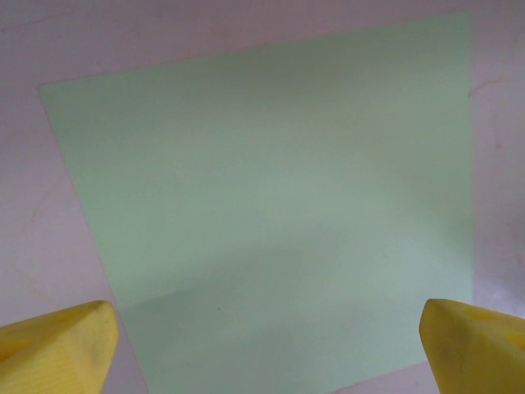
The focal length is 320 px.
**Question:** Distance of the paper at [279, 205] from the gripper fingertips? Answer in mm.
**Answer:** 74

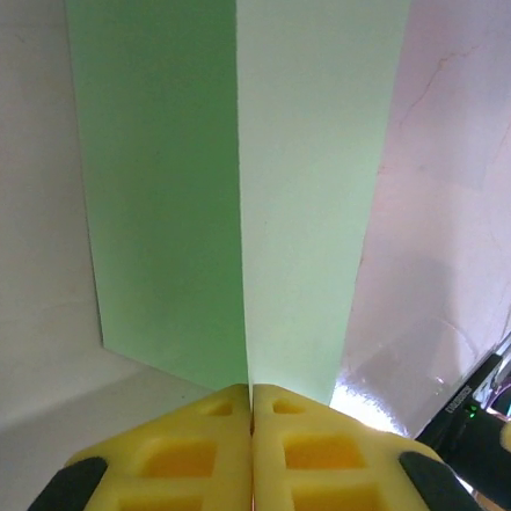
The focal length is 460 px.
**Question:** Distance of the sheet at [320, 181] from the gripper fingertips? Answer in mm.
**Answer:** 68

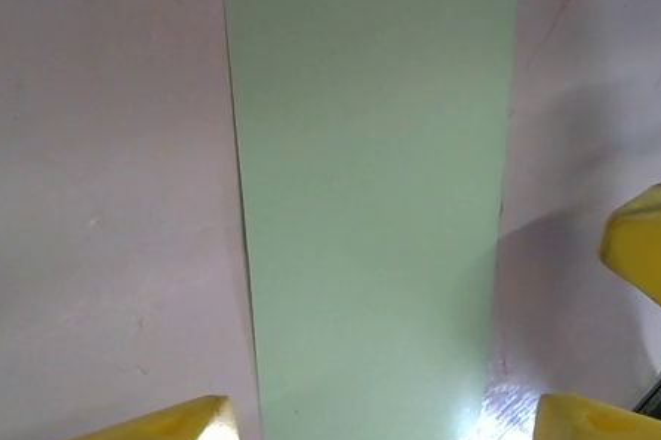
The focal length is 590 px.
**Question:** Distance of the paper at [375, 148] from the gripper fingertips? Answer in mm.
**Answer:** 82

